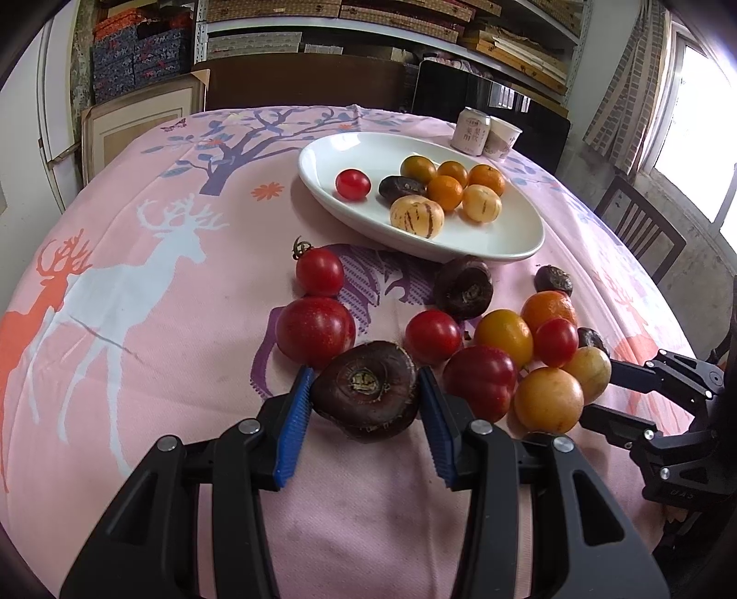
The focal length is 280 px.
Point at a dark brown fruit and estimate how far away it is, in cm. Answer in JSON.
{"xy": [367, 390], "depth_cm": 10.6}
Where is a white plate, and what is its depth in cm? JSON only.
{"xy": [515, 236], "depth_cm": 25.2}
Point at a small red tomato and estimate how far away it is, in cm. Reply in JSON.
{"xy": [556, 337], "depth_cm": 13.1}
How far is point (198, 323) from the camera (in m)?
0.15
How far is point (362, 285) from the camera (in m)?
0.19
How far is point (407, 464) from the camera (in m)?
0.12
